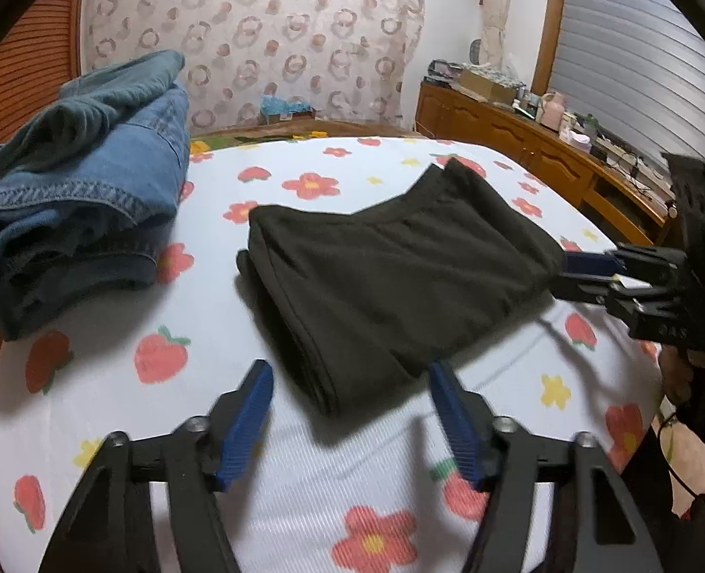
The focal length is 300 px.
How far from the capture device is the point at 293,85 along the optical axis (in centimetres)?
169.3

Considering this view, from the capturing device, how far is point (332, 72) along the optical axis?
1.70 metres

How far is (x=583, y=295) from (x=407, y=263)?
0.415 feet

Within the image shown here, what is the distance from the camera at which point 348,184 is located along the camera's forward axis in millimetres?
290

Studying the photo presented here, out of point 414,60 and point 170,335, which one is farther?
point 414,60

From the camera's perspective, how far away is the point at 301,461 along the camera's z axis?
0.11 meters

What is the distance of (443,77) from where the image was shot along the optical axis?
1.76 meters

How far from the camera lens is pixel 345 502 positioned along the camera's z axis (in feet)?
0.33

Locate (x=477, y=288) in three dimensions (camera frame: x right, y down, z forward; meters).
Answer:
(0.071, 0.001, 0.161)

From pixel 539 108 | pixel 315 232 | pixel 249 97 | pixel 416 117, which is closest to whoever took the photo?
pixel 315 232

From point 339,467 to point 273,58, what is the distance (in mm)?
2179

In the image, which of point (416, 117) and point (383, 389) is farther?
point (416, 117)

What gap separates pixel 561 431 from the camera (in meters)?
0.12

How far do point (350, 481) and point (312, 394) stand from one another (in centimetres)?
4.5

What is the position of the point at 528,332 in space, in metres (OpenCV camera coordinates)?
(0.119, 0.030, 0.176)

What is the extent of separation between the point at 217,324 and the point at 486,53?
245.9 centimetres

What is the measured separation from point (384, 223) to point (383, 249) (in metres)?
0.03

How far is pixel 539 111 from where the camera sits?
133.0 cm

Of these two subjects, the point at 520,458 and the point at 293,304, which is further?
the point at 293,304

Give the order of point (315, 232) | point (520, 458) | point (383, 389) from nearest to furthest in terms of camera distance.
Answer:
point (520, 458) → point (383, 389) → point (315, 232)

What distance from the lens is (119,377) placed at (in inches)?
4.73

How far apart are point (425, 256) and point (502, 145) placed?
66.49 inches

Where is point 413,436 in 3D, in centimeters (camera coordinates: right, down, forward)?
(2.8, 6.9, 12.4)
